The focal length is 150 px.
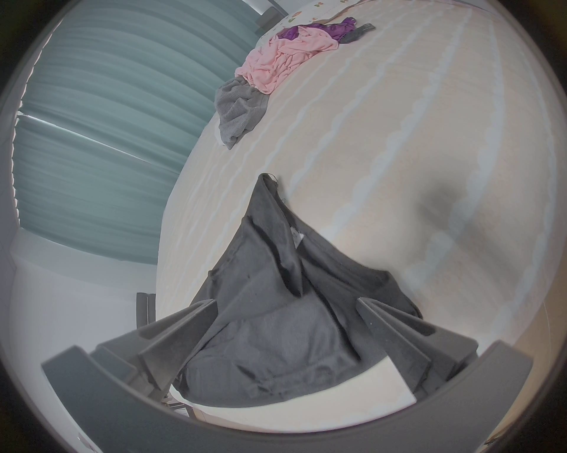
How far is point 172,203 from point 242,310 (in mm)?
1047

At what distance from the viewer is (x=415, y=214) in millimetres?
91

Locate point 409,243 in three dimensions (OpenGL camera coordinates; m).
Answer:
(0.090, -0.012, -0.090)

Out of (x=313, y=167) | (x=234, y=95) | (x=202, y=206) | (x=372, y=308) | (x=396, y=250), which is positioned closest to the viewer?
(x=372, y=308)

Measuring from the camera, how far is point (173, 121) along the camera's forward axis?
998 millimetres

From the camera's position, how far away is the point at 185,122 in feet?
3.447

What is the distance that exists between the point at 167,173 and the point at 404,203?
181.7cm

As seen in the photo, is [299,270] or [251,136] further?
[251,136]

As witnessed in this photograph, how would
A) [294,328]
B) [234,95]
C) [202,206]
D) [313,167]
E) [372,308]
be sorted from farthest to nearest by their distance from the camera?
[202,206]
[234,95]
[313,167]
[294,328]
[372,308]

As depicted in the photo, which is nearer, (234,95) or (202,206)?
(234,95)

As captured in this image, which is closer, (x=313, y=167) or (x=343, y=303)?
(x=343, y=303)

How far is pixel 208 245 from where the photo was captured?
0.971 ft

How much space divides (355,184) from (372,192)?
0.018 m

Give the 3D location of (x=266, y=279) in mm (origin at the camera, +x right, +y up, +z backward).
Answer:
(-17, -51, -142)

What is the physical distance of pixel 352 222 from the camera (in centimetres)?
12.3

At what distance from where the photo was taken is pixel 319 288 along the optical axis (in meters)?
0.117

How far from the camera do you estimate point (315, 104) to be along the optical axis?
19.0cm

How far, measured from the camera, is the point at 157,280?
75.5 cm

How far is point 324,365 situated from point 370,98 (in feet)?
0.894

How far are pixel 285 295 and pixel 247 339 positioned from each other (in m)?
0.086

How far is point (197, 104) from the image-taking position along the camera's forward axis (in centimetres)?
99.8

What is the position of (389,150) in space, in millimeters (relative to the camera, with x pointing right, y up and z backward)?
(94, 68, -112)

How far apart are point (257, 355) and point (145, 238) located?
2376 mm
